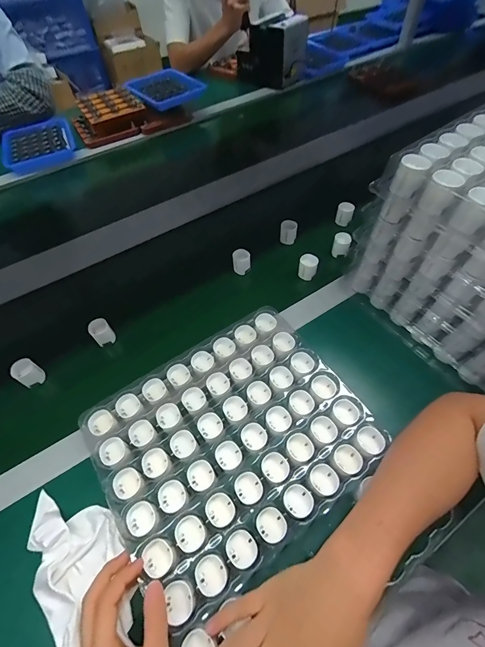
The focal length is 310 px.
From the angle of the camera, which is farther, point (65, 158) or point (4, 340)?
point (65, 158)

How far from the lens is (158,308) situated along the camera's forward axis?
0.633 m

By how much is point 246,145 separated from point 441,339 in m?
1.047

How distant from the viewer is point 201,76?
3.648 ft

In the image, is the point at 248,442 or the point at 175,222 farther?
the point at 175,222

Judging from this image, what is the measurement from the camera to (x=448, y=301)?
1.241 ft

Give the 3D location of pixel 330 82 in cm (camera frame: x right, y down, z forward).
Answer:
(27.1, -74.2, 96.6)

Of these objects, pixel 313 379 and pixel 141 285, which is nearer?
pixel 313 379

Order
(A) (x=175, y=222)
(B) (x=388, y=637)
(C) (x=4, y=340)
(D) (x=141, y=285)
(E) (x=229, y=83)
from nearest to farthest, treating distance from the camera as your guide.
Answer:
(B) (x=388, y=637) < (C) (x=4, y=340) < (D) (x=141, y=285) < (A) (x=175, y=222) < (E) (x=229, y=83)

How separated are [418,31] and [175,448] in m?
1.651

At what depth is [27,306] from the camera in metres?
0.451

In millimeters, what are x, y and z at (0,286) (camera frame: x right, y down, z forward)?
(-446, -68, 577)

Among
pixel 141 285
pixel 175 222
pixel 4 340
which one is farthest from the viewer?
pixel 175 222

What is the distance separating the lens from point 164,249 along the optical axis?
0.607m

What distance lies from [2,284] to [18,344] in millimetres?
208

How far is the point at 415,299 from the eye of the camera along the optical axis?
0.414m

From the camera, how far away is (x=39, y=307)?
1.505ft

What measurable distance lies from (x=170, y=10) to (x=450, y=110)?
38.20 inches

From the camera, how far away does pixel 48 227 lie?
0.858 metres

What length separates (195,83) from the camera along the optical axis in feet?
2.984

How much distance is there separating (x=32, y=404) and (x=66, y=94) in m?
2.393

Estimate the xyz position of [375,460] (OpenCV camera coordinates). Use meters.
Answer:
(0.147, 0.151, 0.346)

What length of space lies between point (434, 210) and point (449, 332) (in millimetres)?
157
